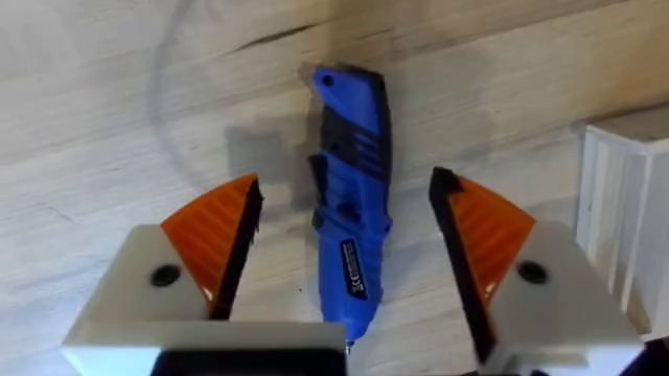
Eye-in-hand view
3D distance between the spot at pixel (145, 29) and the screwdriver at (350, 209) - 6.5 inches
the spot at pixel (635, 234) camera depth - 11.6 inches
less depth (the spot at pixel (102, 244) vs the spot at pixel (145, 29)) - the spot at pixel (145, 29)
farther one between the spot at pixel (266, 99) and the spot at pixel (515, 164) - the spot at pixel (515, 164)
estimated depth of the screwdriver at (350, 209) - 9.6 inches
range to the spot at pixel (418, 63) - 10.1 inches
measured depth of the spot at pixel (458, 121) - 10.7 inches
